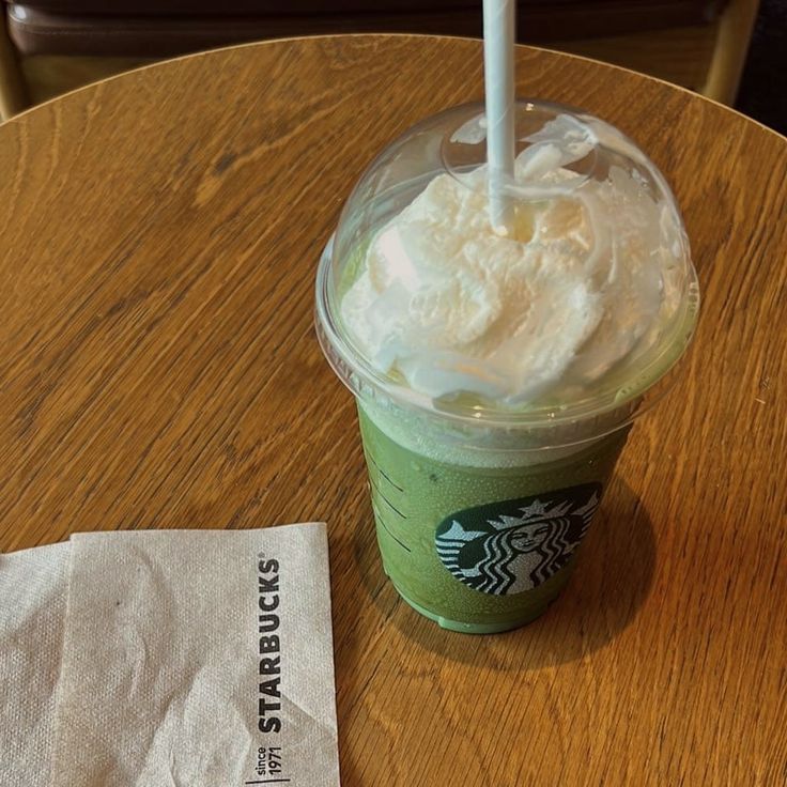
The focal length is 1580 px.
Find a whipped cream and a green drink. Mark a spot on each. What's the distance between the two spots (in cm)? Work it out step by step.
Whipped cream: pixel (521, 279), depth ≈ 41.2 cm
Green drink: pixel (500, 351), depth ≈ 40.7 cm
Gap across the image ≈ 2.0 cm
Depth gap = 41.2 - 40.7 = 0.5 cm
Total distance = √(gap across the image² + depth gap²) = √(2.0² + 0.5²) = 2.1 cm
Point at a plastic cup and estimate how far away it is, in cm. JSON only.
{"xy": [482, 457], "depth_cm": 41.9}
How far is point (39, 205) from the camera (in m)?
0.612
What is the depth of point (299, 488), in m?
0.524
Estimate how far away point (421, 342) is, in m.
0.410
